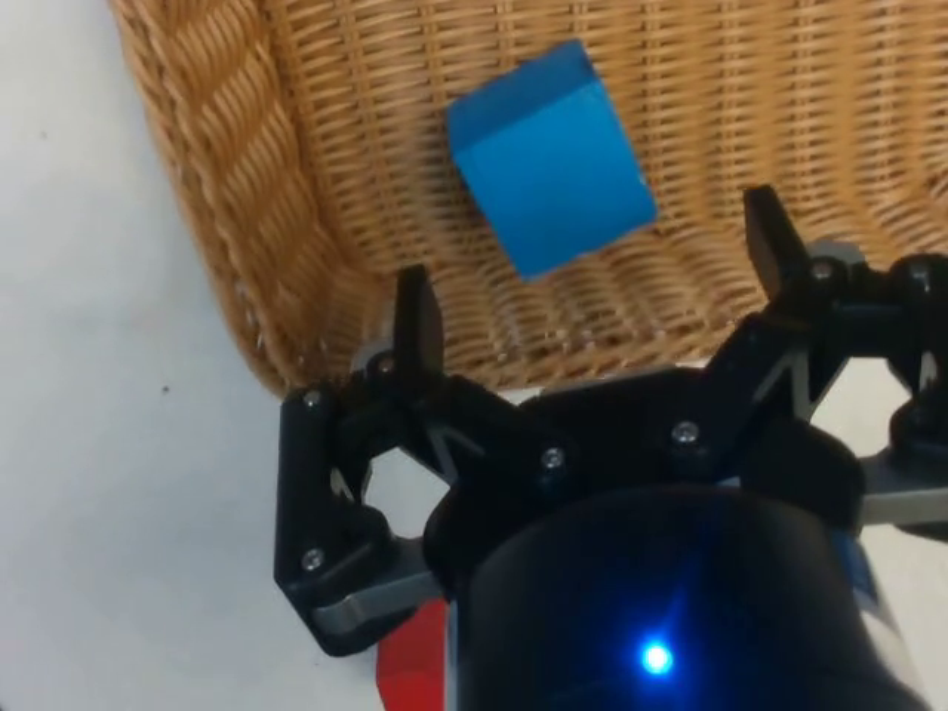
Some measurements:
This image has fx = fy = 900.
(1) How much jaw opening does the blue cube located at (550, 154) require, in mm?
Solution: 48 millimetres
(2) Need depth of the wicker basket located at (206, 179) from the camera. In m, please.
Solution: 0.272 metres
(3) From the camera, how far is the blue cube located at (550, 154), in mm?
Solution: 269 millimetres
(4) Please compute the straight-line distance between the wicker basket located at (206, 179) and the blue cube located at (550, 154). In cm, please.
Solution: 10.3 centimetres
